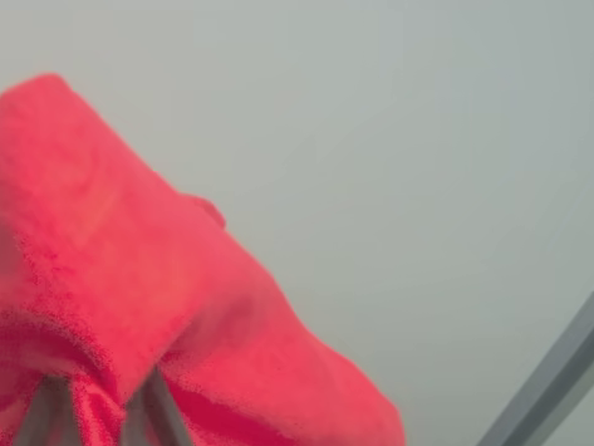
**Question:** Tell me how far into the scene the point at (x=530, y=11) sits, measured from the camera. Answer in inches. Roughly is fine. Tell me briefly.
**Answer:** About 21 inches.

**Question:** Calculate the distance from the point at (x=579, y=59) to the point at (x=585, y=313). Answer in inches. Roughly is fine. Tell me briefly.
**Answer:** ~9 inches

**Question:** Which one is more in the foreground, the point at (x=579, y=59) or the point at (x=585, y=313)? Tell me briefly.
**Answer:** The closer one is the point at (x=579, y=59).

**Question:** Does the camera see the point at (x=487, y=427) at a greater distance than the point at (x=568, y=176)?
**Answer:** yes

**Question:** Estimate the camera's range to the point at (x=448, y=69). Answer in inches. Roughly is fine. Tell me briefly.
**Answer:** Looks like 21 inches.

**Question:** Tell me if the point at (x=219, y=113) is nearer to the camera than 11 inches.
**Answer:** no

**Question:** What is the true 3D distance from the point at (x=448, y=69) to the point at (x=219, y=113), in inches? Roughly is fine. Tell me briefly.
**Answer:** It's about 7 inches.

